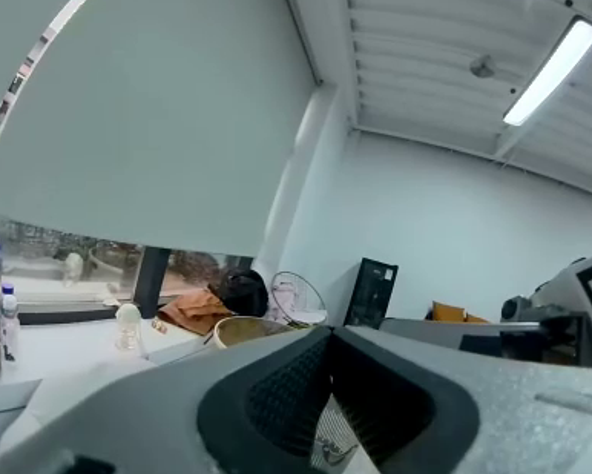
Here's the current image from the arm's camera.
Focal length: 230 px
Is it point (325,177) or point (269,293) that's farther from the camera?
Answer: Point (325,177).
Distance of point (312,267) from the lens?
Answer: About 2.93m.
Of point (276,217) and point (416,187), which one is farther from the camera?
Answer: Point (416,187).
